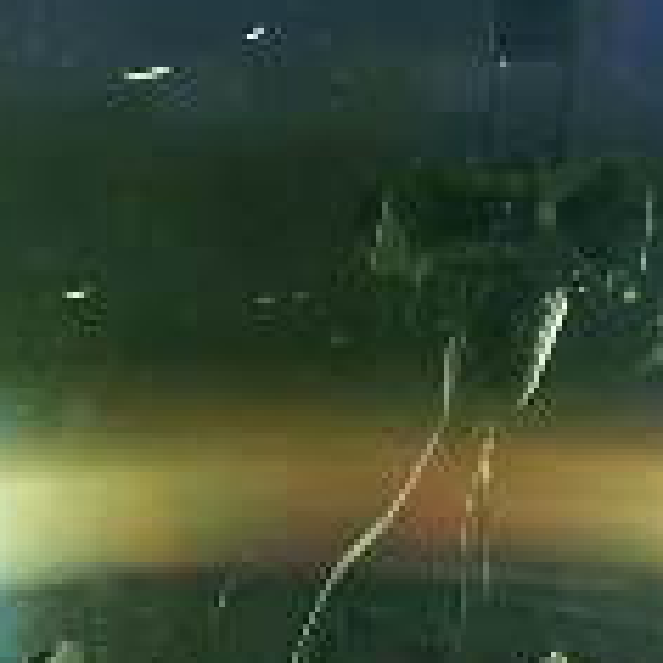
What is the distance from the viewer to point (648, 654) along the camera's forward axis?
39.0cm

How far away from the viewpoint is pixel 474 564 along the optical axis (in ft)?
1.279

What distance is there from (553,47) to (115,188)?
0.401ft

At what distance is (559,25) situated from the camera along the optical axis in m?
0.350

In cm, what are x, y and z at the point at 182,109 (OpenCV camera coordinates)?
(-4.0, -6.0, 36.8)

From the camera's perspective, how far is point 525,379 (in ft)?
1.225

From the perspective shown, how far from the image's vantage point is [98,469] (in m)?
0.398

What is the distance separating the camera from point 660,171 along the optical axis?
35.5cm

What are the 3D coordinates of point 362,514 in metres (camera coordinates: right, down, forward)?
(0.009, 0.053, 0.390)

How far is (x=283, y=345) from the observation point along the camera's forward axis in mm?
381

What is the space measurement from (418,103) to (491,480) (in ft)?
0.348

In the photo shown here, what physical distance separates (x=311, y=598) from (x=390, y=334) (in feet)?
0.281

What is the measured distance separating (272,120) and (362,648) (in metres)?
0.158

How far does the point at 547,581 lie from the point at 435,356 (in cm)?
7.4

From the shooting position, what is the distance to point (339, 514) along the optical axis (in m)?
0.391

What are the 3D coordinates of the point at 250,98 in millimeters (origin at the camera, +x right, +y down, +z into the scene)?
(-22, -62, 365)

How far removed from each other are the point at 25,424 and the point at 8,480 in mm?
20

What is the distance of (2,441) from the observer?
40.0 cm
